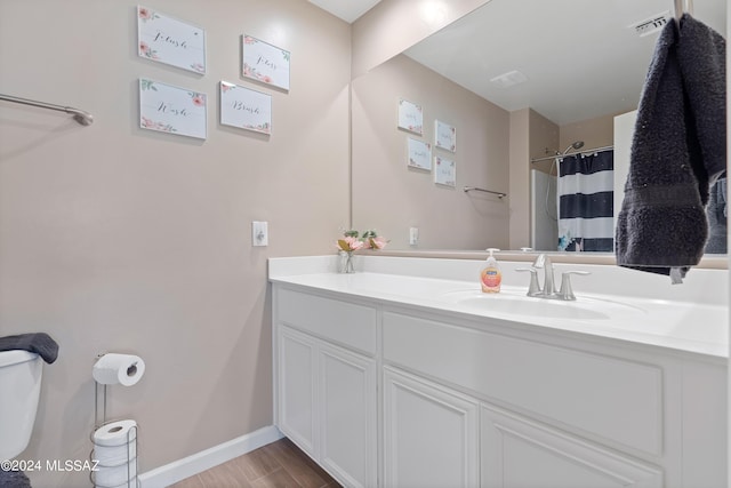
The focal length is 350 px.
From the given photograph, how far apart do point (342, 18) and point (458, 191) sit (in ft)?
4.13

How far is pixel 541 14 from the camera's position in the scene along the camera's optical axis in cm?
132

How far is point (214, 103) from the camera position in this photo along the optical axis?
4.99 feet

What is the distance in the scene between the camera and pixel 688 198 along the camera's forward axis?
23.9 inches

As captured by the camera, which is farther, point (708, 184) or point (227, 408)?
point (227, 408)

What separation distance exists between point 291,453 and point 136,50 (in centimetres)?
180

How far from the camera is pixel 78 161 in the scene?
1218mm

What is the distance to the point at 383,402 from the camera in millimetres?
1113

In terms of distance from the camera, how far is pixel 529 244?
1.38 meters

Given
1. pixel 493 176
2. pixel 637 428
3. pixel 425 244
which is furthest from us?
pixel 425 244

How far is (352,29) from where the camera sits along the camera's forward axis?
82.4 inches

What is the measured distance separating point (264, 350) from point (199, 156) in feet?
3.05

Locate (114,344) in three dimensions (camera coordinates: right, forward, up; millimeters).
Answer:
(-926, 1300, -371)

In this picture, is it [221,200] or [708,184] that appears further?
[221,200]

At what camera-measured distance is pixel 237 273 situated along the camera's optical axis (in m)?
1.59

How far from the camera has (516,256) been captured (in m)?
1.38

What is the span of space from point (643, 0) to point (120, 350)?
6.93 ft

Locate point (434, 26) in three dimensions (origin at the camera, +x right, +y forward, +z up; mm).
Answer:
(329, 1678, 1034)

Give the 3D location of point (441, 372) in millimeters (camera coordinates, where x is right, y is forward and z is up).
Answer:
(204, 946, -344)

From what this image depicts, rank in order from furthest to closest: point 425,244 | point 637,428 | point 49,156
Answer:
point 425,244
point 49,156
point 637,428

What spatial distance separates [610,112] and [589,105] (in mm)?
72

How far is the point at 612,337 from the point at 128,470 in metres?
1.52

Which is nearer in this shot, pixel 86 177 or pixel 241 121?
pixel 86 177
